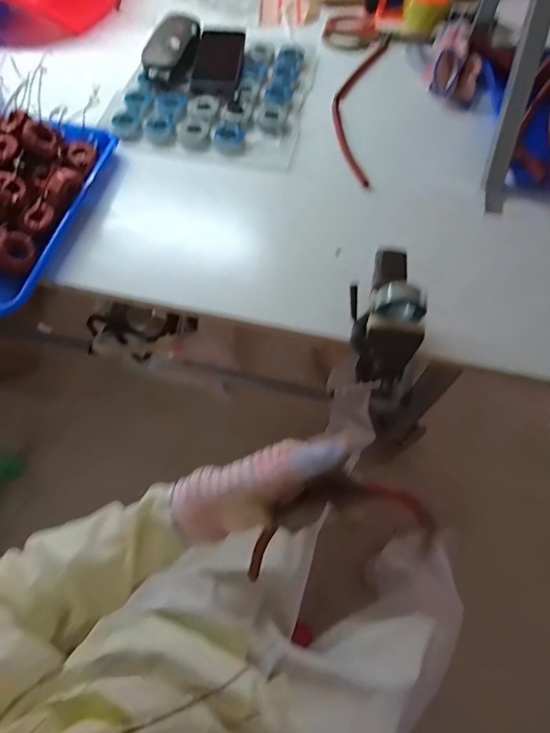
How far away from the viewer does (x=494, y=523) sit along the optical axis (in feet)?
3.47

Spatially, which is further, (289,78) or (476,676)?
(476,676)

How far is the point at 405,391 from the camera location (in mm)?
875

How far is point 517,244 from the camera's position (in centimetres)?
57.4

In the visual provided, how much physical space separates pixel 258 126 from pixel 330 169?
0.14 meters

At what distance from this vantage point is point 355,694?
1.633 feet

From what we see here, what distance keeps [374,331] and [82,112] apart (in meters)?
0.55

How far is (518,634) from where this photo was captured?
34.33 inches

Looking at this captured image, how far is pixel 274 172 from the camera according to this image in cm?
62.3

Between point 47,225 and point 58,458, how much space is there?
897 mm

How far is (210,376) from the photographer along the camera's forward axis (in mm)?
1246

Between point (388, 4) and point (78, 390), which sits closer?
point (388, 4)

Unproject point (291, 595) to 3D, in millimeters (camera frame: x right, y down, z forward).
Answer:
(22, 303, 560)

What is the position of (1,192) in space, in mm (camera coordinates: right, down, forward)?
(-338, -215, 521)

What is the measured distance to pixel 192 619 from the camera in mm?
505

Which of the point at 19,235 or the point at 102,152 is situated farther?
the point at 102,152

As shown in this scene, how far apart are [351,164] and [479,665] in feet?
3.38

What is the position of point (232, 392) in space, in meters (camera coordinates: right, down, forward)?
(-0.127, 0.076, 1.246)

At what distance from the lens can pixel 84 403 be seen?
49.59 inches

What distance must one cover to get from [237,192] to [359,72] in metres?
0.32

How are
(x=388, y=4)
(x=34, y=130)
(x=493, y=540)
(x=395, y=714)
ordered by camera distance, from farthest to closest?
(x=493, y=540) → (x=388, y=4) → (x=34, y=130) → (x=395, y=714)

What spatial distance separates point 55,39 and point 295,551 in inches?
38.02

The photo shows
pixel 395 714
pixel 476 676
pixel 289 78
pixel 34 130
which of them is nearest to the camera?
pixel 395 714
